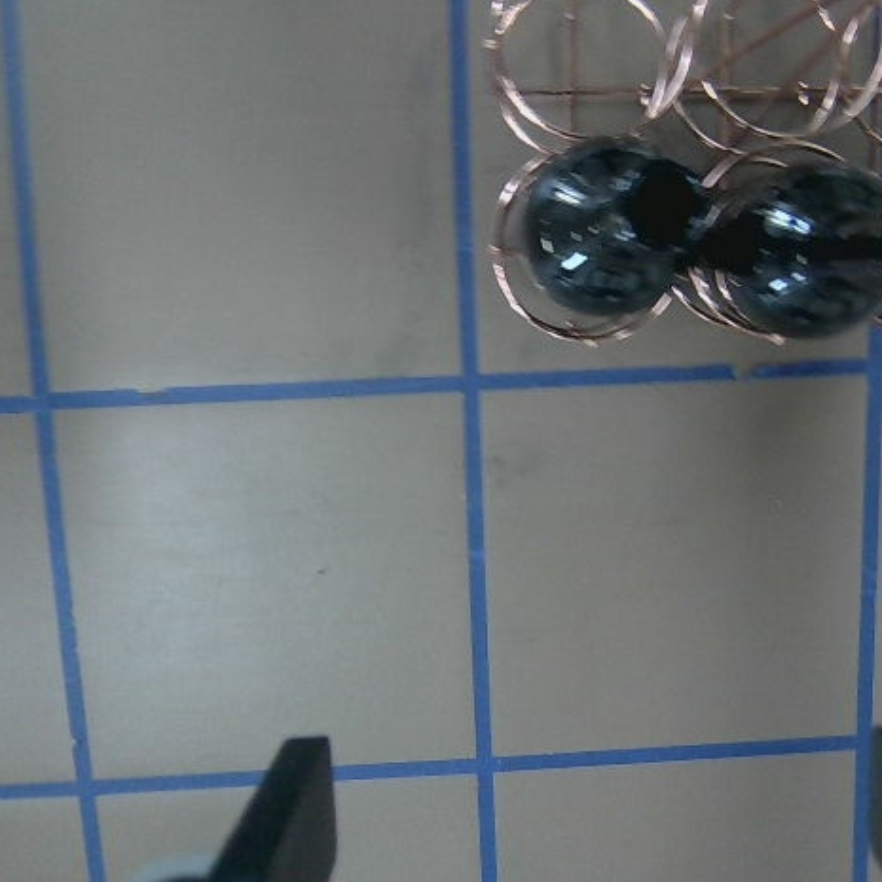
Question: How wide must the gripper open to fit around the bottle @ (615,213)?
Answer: Something like 6.7 centimetres.

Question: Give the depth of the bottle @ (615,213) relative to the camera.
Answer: Around 32.4 centimetres.

